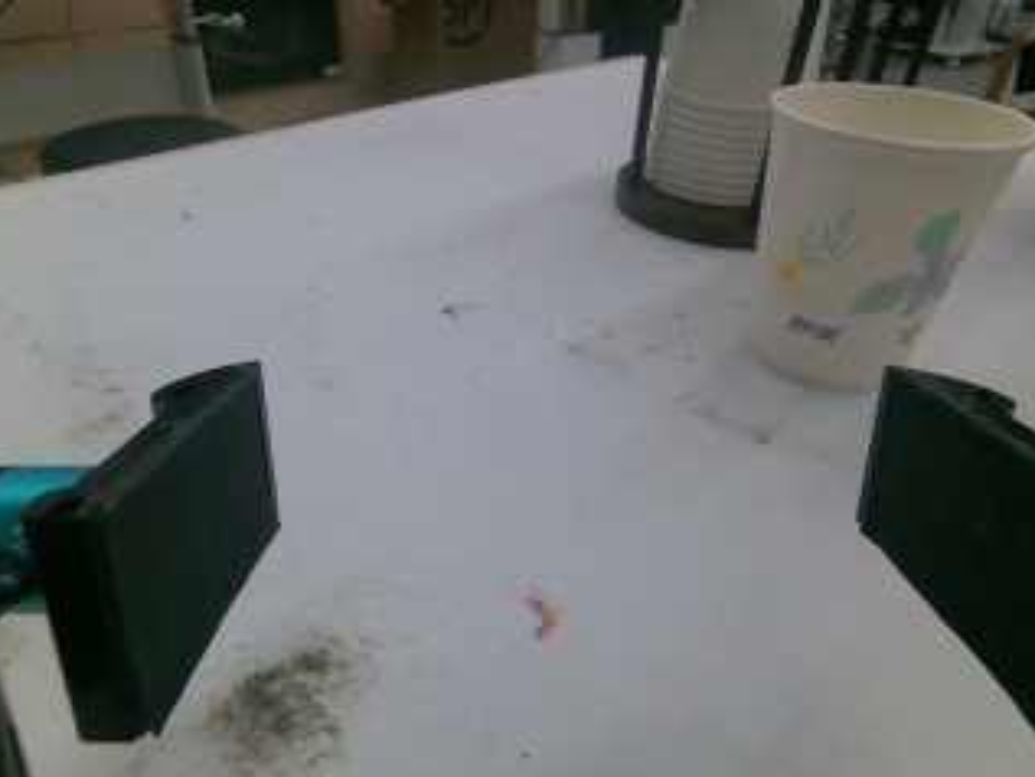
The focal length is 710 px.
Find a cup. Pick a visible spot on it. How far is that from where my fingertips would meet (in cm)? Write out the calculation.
Where the fingertips would meet: pixel (566, 432), depth ~ 11.2 cm
Cup: pixel (892, 158), depth ~ 18.0 cm
Ahead = object depth - fingertip depth = 18.0 - 11.2 = 6.8 cm
Right of the fingertips ~ 9.0 cm
Down from the fingertips ~ -6.6 cm
Straight-line distance = sqrt(ahead**2 + right**2 + down**2) = sqrt(6.8**2 + 9.0**2 + (-6.6)**2) = 13.1 cm
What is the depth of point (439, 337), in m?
0.247
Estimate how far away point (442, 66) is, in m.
2.369
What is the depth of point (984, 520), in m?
0.077
